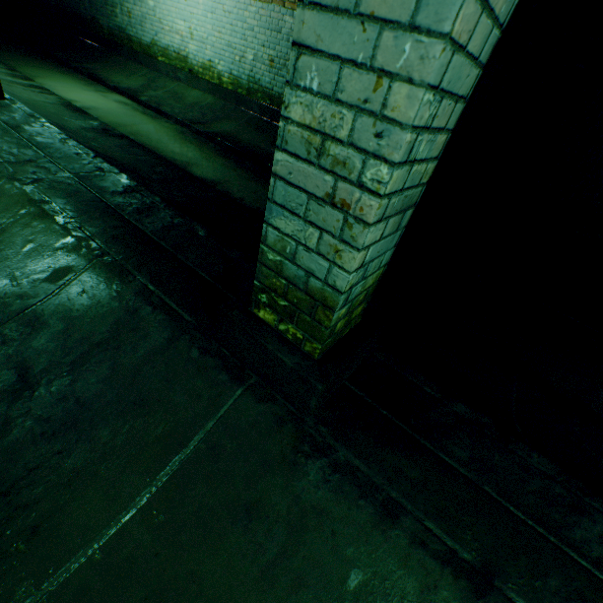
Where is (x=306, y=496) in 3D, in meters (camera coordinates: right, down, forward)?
(0.02, 0.76, 1.22)

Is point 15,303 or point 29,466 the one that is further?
point 15,303

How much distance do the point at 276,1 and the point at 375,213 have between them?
7201 mm

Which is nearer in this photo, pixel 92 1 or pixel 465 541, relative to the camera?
pixel 465 541

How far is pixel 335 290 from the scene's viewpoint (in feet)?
3.83

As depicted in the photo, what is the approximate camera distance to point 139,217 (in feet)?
7.93

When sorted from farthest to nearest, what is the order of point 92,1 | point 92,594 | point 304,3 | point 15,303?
point 92,1, point 15,303, point 92,594, point 304,3

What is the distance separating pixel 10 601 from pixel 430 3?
6.75 ft

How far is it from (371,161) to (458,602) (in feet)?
4.73

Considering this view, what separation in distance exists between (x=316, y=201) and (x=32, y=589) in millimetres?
1600

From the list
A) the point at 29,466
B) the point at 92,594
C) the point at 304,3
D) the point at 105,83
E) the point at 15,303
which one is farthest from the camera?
the point at 105,83

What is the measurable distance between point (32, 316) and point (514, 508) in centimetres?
253

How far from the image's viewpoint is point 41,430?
1.39 m

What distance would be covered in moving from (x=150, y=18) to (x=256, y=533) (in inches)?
430

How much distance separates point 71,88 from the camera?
22.3 feet

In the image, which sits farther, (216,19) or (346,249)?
(216,19)

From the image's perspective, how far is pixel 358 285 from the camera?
125 centimetres

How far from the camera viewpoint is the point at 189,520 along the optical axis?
1201 millimetres

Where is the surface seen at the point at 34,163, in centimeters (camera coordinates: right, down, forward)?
(-223, -116, 270)

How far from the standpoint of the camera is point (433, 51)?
2.39 feet

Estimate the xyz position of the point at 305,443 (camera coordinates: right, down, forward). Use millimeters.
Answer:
(21, 596, 1308)

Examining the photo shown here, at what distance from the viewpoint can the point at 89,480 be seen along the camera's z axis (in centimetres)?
128

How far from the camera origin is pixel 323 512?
3.88 feet
